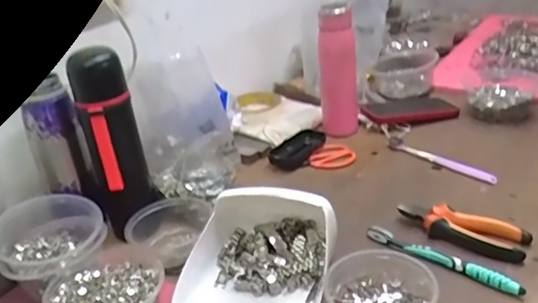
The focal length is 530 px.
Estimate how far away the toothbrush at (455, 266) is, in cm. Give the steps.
Edges: (367, 228), (525, 291)
Real size across the view ≈ 19.4 cm
Size in pixels = √((525 − 367)² + (291 − 228)²) = 170 px
Depth = focal length × real size ÷ size in pixels = 530 × 19.4 ÷ 170 = 60.5 cm
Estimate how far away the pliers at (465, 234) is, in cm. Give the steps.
Edges: (396, 207), (523, 262)
Real size across the view ≈ 16.6 cm
Size in pixels = √((523 − 396)² + (262 − 207)²) = 138 px
Depth = focal length × real size ÷ size in pixels = 530 × 16.6 ÷ 138 = 63.8 cm
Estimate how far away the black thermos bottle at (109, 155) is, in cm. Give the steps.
Edges: (67, 60), (124, 239)
Real size across the view ≈ 23.6 cm
Size in pixels = √((124 − 67)² + (239 − 60)²) = 188 px
Depth = focal length × real size ÷ size in pixels = 530 × 23.6 ÷ 188 = 66.5 cm
